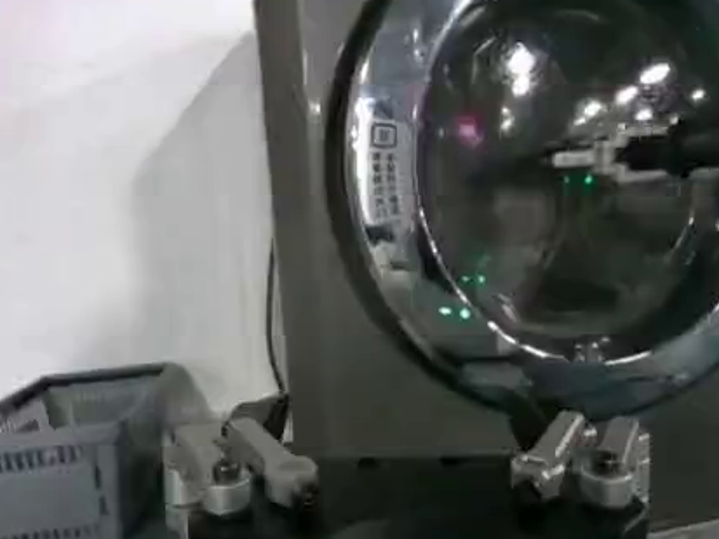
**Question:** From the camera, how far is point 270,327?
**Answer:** The depth is 110.3 centimetres.

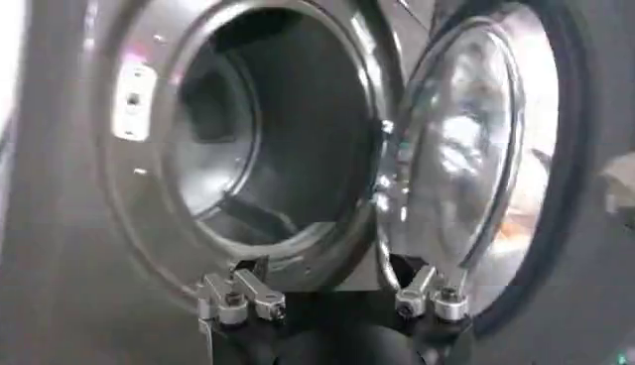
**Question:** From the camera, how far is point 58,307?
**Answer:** The depth is 31.3 centimetres.

